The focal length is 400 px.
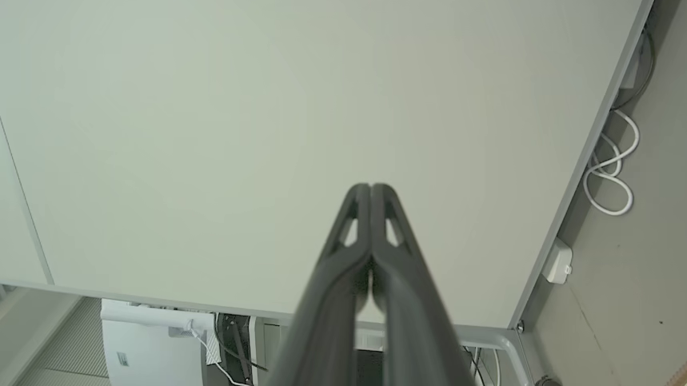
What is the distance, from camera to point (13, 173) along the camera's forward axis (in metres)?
0.869

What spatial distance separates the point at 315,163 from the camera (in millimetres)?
801

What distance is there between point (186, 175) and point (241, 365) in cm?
83.7

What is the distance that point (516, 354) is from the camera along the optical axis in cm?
95.9

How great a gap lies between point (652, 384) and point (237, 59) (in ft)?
2.959

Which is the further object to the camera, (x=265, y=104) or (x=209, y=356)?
(x=209, y=356)

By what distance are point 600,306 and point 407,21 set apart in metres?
0.682

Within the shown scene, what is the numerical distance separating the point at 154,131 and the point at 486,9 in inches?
25.90

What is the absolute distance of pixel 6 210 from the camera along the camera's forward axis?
92.8cm

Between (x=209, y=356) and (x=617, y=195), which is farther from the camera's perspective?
(x=209, y=356)

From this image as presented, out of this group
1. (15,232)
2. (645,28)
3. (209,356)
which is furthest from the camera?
(209,356)

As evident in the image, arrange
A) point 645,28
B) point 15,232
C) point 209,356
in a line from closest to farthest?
point 645,28 < point 15,232 < point 209,356

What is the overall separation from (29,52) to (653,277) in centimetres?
117.6

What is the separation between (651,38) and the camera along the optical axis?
0.661 m

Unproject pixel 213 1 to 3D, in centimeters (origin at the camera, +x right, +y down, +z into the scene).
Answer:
(-21.8, -32.0, 65.2)

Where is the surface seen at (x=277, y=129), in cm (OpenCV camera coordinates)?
(-12.9, -12.5, 76.7)

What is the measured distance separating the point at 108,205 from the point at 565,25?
3.238 ft

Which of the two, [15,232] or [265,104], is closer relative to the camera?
[265,104]

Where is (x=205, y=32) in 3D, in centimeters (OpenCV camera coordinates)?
(-23.8, -27.8, 68.0)

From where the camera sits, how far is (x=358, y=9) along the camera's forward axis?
0.640m

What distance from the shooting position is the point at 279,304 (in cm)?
102.4

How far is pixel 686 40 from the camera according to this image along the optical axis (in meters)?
0.585

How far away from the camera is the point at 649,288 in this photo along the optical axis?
635 mm
